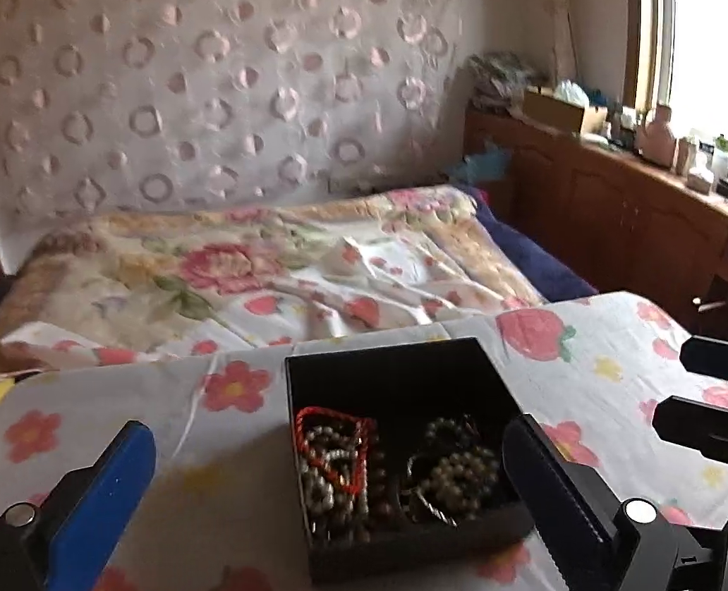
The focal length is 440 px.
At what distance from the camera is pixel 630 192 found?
1298mm

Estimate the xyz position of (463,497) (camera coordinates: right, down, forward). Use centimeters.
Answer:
(5.7, 11.2, 21.9)

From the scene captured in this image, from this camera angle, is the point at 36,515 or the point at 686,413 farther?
the point at 686,413

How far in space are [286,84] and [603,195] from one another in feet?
4.650

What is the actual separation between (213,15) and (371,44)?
2.407 feet

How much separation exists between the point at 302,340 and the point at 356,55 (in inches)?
61.47

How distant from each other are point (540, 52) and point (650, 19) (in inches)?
26.24

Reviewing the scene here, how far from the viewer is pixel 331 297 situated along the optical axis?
885mm

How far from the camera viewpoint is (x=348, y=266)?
3.298 feet

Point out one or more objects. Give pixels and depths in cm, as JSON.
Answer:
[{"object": "jewelry", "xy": [362, 462], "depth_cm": 24.7}, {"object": "bed", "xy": [261, 257], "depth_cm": 107.0}, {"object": "black box", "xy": [402, 378], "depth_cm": 27.9}]

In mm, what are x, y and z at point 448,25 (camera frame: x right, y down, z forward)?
(443, -1337, 1835)

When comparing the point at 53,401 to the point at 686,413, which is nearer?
the point at 686,413

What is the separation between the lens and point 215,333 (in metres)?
0.798

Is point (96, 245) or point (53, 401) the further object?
point (96, 245)

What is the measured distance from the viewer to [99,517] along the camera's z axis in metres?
0.072

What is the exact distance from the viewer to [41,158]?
1.509m

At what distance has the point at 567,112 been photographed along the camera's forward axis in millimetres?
1534

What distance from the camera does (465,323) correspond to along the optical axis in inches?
15.49
